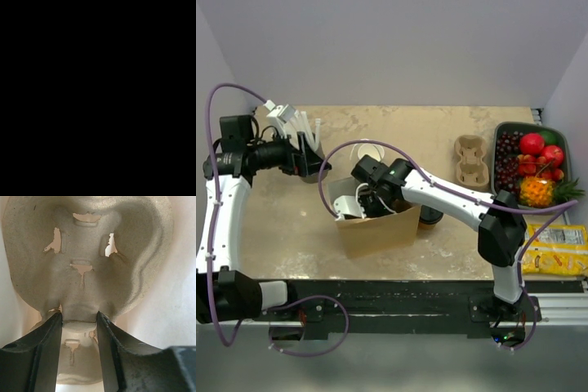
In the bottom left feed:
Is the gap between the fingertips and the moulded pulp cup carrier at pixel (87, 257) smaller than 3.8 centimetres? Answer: No
